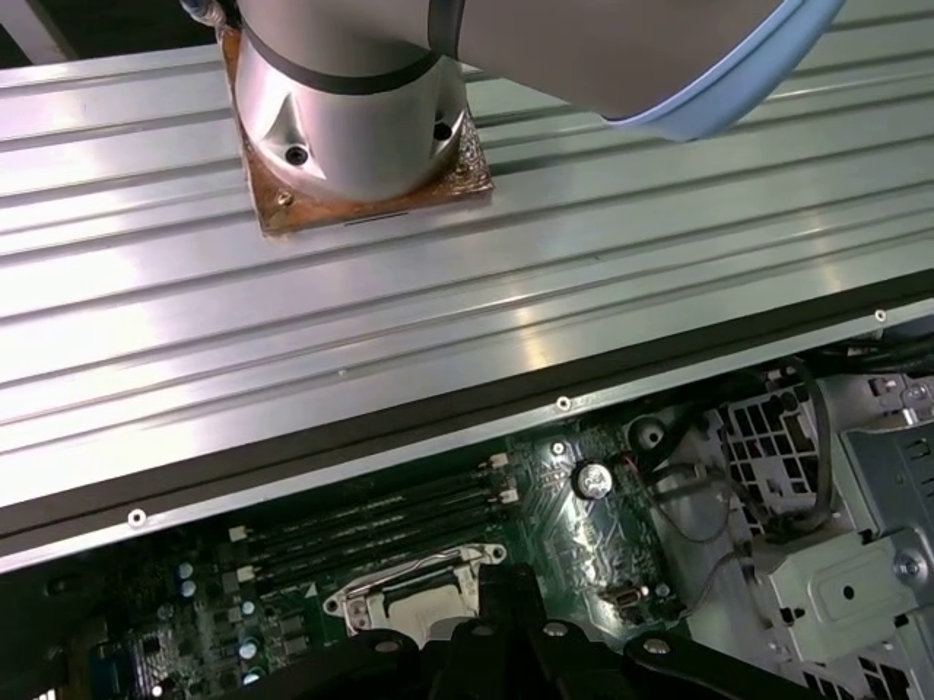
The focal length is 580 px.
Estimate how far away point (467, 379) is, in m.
0.378
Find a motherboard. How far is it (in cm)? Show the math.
Pixel: (215, 604)
Opposite edges: (84, 669), (651, 518)
Span in the image = √((651 - 84)² + (669 - 518)²) = 587 px
Physical span ≈ 30.7 cm
Depth = focal length × physical span / span in the image = 580 × 30.7 / 587 = 30.3 cm
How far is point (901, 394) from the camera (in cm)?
26.0
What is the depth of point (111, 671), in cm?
28.0
